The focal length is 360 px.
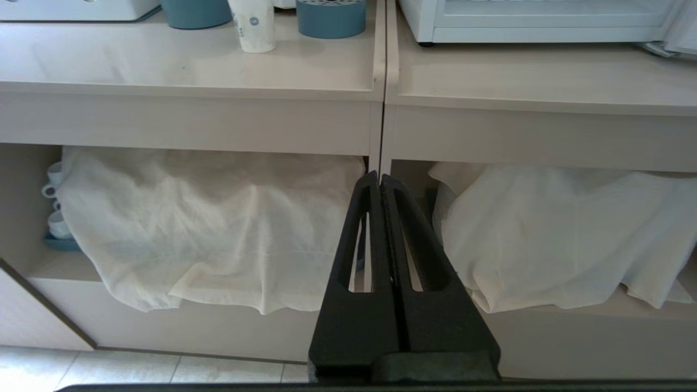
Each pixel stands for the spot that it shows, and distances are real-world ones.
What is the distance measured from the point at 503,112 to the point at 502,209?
294 millimetres

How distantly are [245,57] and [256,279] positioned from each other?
46.8cm

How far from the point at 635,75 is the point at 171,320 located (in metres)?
1.07

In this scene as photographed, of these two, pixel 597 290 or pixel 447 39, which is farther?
pixel 597 290

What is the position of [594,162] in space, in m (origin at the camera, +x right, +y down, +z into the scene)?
(0.340, -0.051, 0.489)

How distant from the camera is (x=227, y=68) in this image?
498 millimetres

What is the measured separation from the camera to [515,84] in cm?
46.1

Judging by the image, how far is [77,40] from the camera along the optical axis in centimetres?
59.0

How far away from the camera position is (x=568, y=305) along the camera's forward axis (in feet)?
2.51

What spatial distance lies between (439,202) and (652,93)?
0.43 m

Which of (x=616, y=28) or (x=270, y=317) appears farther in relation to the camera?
(x=270, y=317)

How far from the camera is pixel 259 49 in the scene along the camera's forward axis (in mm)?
534

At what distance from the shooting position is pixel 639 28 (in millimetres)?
517

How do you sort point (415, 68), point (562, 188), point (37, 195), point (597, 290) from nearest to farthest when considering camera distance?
point (415, 68) → point (562, 188) → point (597, 290) → point (37, 195)

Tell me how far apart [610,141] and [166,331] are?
1.08m

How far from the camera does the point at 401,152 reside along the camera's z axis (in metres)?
0.51

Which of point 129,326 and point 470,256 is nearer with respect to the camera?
point 470,256

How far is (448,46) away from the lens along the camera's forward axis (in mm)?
552

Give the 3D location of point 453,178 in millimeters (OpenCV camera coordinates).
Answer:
(214, -43, 725)

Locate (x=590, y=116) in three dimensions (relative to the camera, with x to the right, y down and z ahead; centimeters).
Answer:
(30.1, -10.2, 44.0)

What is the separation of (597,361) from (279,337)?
82.6 centimetres

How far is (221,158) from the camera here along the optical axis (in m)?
0.80

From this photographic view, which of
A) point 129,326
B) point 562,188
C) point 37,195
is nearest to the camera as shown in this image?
point 562,188
